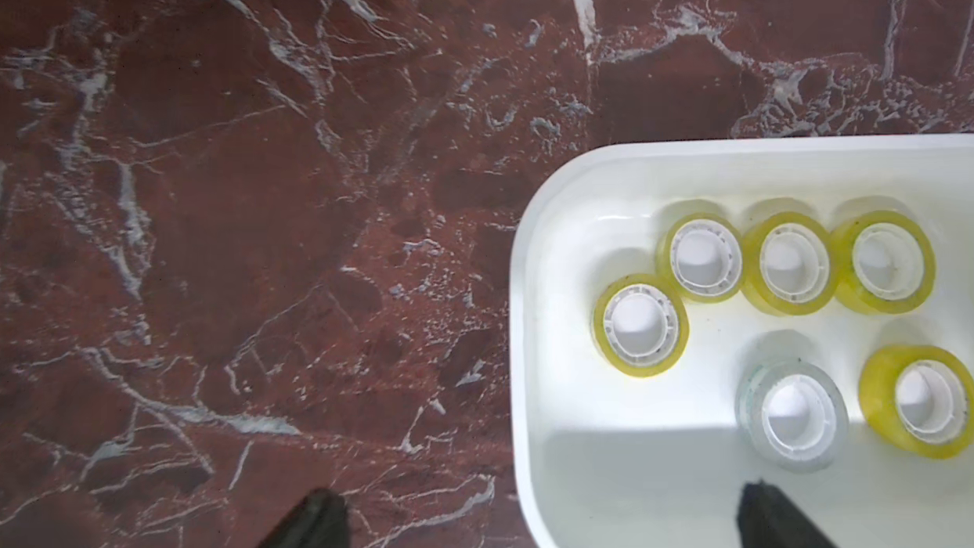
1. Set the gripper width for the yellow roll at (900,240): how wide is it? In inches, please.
1.9 in
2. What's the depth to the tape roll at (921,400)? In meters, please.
0.268 m
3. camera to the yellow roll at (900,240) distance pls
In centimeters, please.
26.6 cm
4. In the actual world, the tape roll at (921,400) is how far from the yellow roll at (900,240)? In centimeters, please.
7.7 cm
